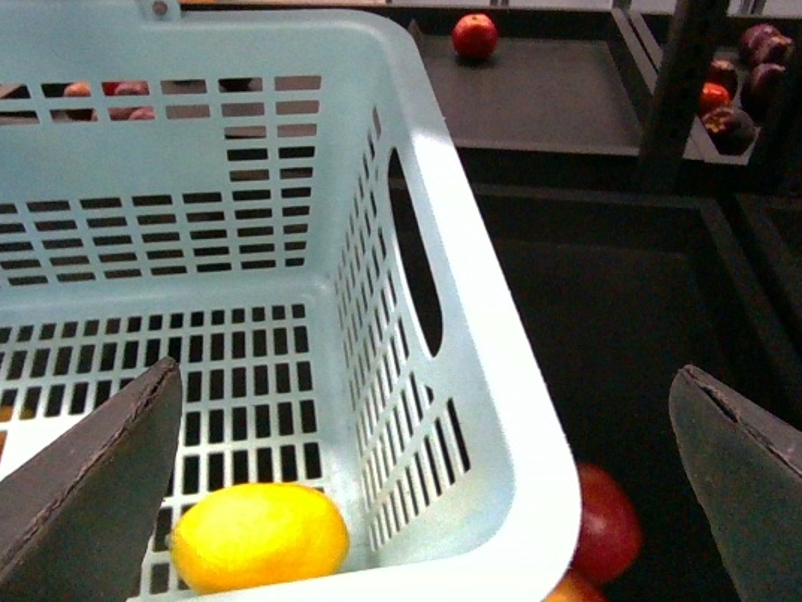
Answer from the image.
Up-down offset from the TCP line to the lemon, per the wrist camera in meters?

down 0.17m

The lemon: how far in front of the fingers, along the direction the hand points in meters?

approximately 0.08m

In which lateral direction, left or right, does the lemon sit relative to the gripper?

left

